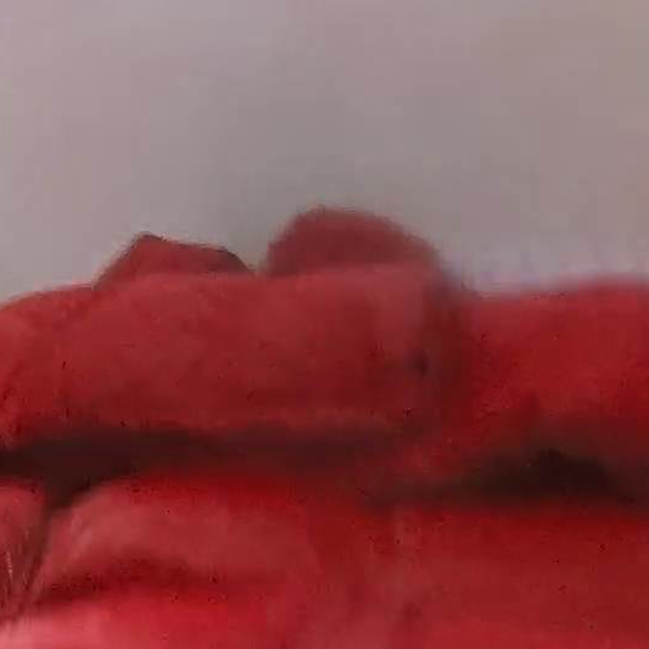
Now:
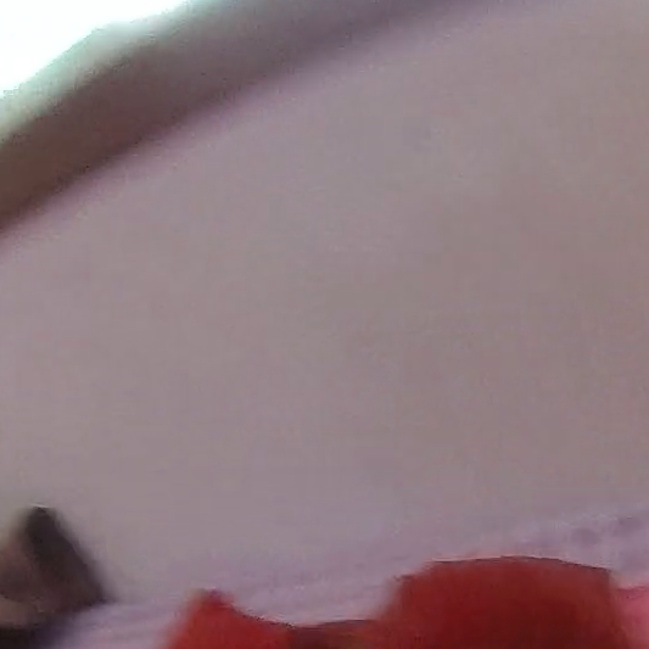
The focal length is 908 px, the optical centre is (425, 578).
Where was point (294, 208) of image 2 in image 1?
out of view
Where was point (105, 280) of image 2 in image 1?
[29, 35]
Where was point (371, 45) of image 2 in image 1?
out of view
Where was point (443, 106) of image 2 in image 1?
out of view
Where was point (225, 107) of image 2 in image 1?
out of view
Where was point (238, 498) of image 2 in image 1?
[105, 228]
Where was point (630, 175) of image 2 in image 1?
[477, 10]
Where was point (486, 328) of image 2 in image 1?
[340, 108]
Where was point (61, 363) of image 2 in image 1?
out of view
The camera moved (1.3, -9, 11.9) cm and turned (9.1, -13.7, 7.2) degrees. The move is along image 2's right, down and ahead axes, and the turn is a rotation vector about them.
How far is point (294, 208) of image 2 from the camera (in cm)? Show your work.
Same point in image 1: out of view, so can't triangulate
Depth ≈ 49.7 cm
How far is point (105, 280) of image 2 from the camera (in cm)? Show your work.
Same point in image 1: (29, 35)
Lens distortion: too large to triangulate
Depth ≈ 57.5 cm
